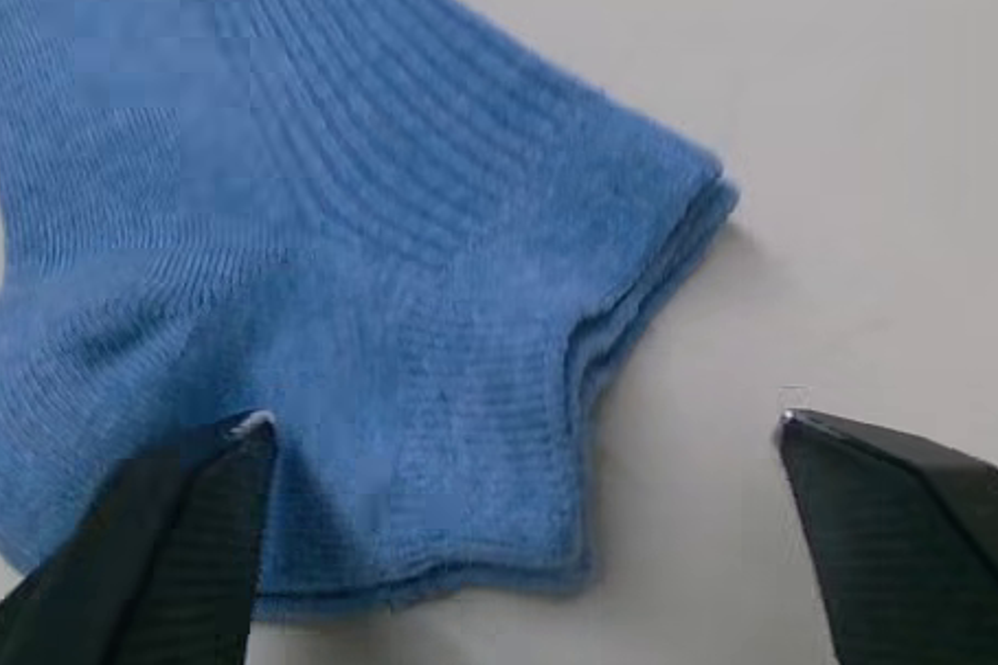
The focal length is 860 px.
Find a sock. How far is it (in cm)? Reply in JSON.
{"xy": [297, 189], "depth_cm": 12.6}
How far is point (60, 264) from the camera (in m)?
0.123
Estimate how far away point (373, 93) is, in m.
0.130
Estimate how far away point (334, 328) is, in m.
0.114
